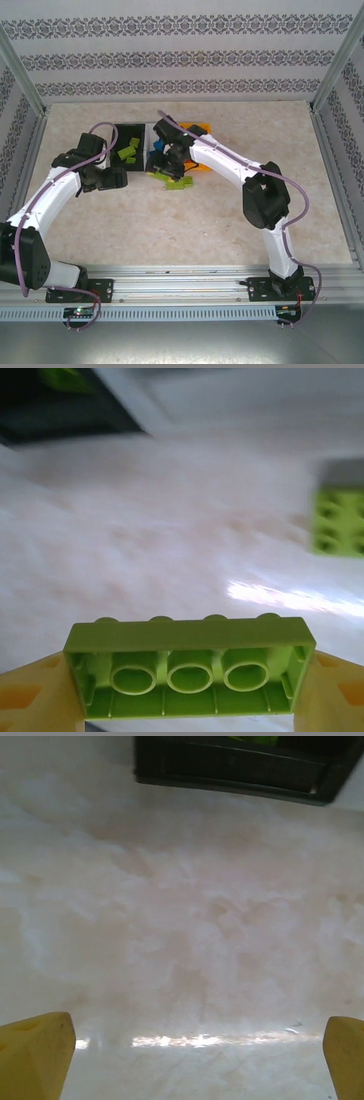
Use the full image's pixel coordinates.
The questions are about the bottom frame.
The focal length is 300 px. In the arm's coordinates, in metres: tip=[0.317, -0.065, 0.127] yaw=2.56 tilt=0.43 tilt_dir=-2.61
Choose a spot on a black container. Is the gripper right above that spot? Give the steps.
Black container: pixel (248, 770)
Going straight down, the gripper lands at: (166, 958)
Error right in the image ~ 0.041 m
Error up in the image ~ 0.112 m
Image right, in the arm's axes = (cos(yaw), sin(yaw)) = (cos(2.56), sin(2.56)) = (-0.836, 0.549)
Image up, in the arm's axes = (-sin(yaw), cos(yaw)) = (-0.549, -0.836)
Move = error right * image right + error up * image up = 0.041 * (-0.836, 0.549) + 0.112 * (-0.549, -0.836) = (-0.096, -0.071) m
Goal = tip + move = (0.317, -0.065) + (-0.096, -0.071) = (0.221, -0.136) m
Length of the move = sqrt((-0.096)**2 + (-0.071)**2) = 0.119 m
Lined up (within 0.02 m)? 0.119 >= 0.02, so no
